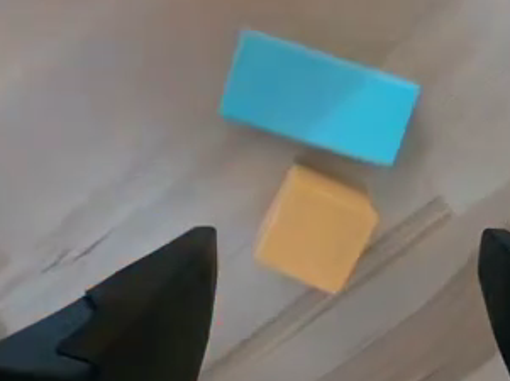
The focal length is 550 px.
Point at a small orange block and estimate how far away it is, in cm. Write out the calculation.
Position in the image: (317, 227)
Endpoints: (269, 208), (363, 251)
Size in the image = sqrt((363 - 269)**2 + (251 - 208)**2) = 103 px
Physical size ~ 3.3 cm
Distance = focal length * physical size / size in the image = 550 * 3.3 / 103 = 17.6 cm
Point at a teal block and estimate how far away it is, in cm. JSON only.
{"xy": [319, 100], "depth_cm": 17.6}
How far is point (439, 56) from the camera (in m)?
0.186
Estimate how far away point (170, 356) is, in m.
0.080
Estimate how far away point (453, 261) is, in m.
0.202
